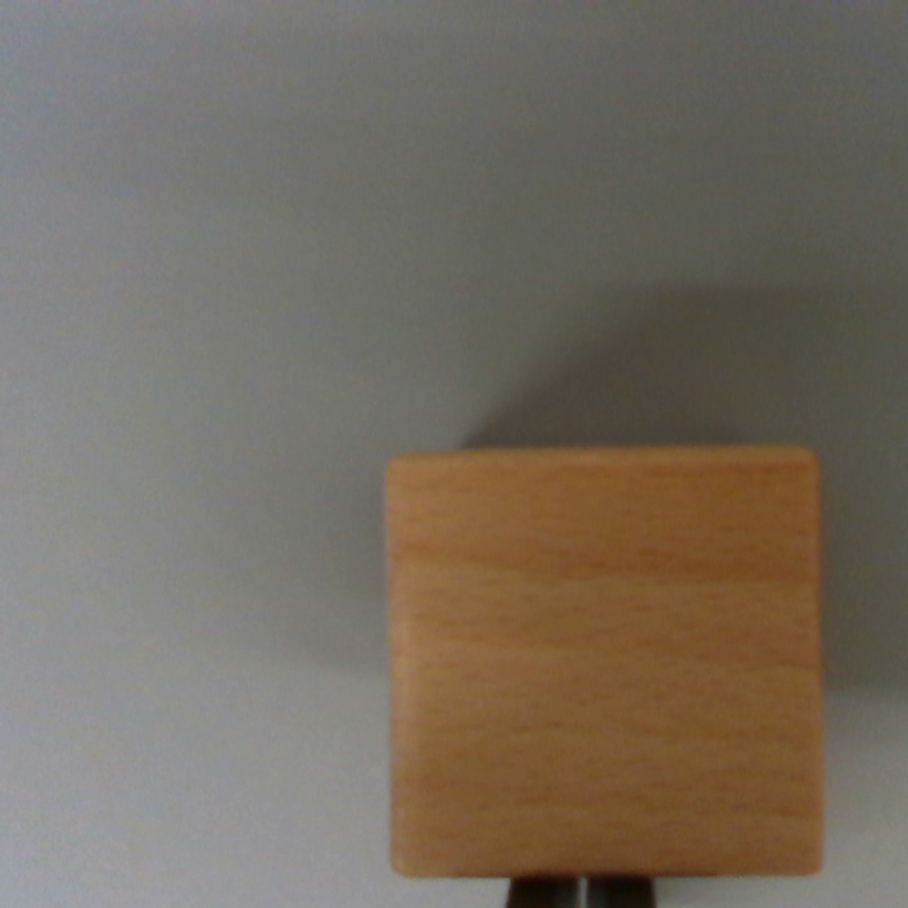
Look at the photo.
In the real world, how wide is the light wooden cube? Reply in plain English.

The light wooden cube is approximately 0.044m in width.

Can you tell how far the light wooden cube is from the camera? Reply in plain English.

The light wooden cube lies at roughly 0.118m from the camera.

